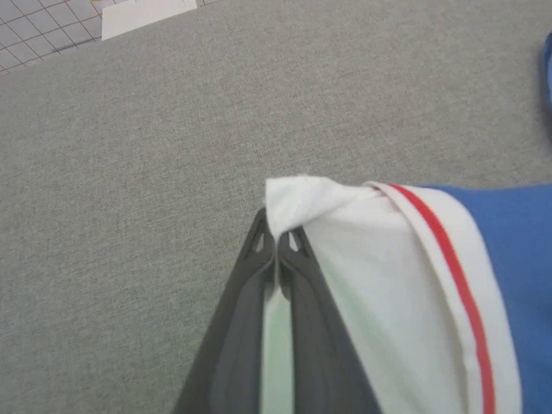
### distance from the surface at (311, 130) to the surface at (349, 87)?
0.042 m

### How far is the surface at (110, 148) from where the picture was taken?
0.185 m

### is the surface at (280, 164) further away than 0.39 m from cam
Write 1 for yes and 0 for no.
0

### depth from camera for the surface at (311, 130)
0.173 m

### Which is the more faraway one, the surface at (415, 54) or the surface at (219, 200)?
the surface at (415, 54)

